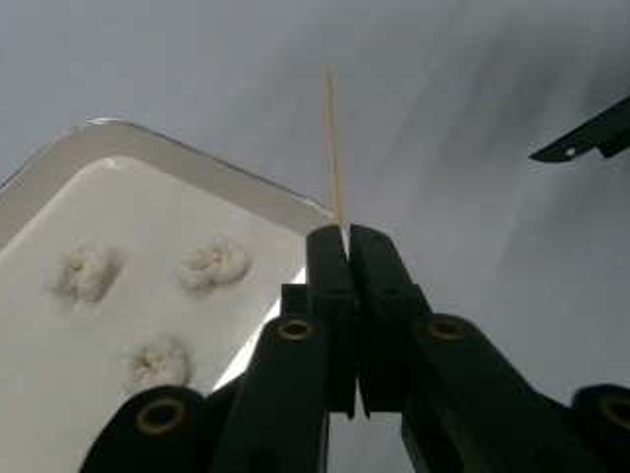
> How long is the dough ball please (centimeters)? A rough figure will do.
3cm
> need distance the dough ball near [213, 263] to the skewer near [333, 148]
a: 18cm b: 38cm c: 8cm
c
